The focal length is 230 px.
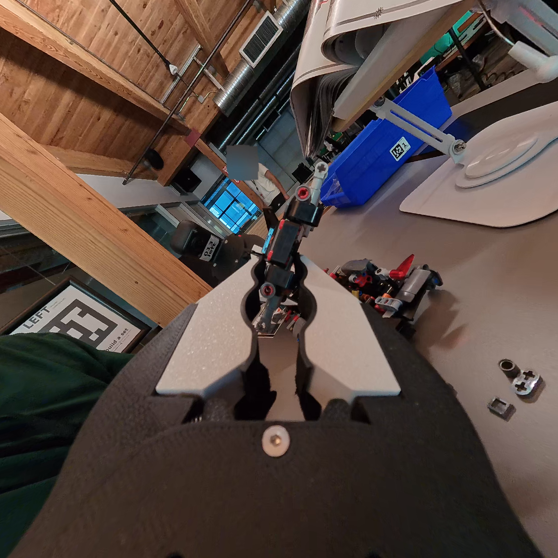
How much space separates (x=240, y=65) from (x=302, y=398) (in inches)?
206.30

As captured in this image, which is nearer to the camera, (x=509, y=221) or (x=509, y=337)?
(x=509, y=337)

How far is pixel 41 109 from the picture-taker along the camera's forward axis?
2.610 metres

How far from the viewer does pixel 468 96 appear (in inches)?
76.93

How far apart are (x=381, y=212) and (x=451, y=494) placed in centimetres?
44.5

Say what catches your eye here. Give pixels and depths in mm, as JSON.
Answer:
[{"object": "blue bin", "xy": [392, 145], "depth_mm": 502}, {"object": "narrow black sub-assembly", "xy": [286, 238], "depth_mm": 114}, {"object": "chassis", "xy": [392, 286], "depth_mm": 199}]

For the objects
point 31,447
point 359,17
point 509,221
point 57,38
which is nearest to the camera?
point 359,17

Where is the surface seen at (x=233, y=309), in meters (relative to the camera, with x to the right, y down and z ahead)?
(-0.018, 0.012, 0.090)

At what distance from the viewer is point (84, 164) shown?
3291 millimetres

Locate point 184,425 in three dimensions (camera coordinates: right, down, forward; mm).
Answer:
(-21, 32, 52)

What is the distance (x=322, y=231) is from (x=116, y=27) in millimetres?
3827

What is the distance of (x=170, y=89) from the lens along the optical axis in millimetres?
3886

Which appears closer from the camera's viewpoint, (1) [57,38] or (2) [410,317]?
(2) [410,317]

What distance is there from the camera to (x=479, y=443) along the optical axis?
0.053 meters

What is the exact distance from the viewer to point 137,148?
4.425 m

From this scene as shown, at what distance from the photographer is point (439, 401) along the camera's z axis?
0.061 m

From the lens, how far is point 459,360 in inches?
6.04

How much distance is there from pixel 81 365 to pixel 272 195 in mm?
3606
